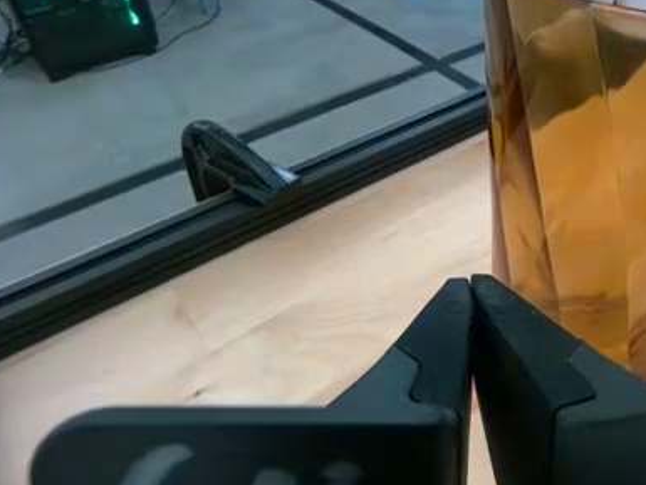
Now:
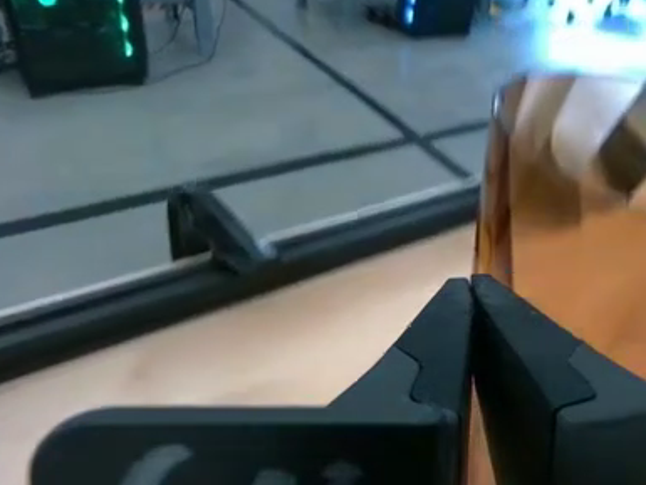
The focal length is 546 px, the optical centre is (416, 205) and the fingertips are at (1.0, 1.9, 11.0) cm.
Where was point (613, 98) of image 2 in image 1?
out of view
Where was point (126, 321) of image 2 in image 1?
[160, 262]
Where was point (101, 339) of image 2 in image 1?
[139, 283]
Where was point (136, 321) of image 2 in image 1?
[170, 261]
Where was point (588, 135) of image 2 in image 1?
out of view
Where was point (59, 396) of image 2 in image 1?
[108, 342]
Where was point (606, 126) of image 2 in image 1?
out of view
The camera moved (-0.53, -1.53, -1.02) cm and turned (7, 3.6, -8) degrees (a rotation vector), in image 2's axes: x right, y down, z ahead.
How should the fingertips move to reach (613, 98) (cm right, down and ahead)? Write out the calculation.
In image 1: out of view, so can't triangulate
Depth by eye ~ 17.0 cm
Right of the camera = (x - centre x) * depth / focal length = (613 - 416) * 17.0 / 546 = 6.1 cm
Down from the camera = (y - centre y) * depth / focal length = (98 - 205) * 17.0 / 546 = -3.3 cm
Offset = (right, down, depth) - fingertips = (6.1, -3.3, 17.0) - (1.0, 1.9, 11.0) = (5.1, -5.2, 6.0) cm
Would closing now pinch that exact spot? no
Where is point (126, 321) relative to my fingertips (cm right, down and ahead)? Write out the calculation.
In image 1: (160, 262)
Lens distortion: small
Corrected for the turn = (160, 262) rotated by (-7, -3.6, 8) degrees = (102, 293)
Disparity in y = 293 - 321 = -28 px
Pixels from centre = 293 - 205 = 88 px
Depth = (focal length * move down - pixels from centre * move ahead) / disparity = (546 * (-1.53) - 88 * (-1.02)) / (-28) = (-835.38 - (-89.76)) / (-28) = -745.62 / (-28) = 26.6 cm
Right of the camera ~ -14.3 cm
Down from the camera ~ 5.7 cm
Offset = (right, down, depth) - fingertips = (-14.3, 5.7, 26.6) - (1.0, 1.9, 11.0) = (-15.3, 3.8, 15.6) cm
Would closing now pinch that exact spot? no
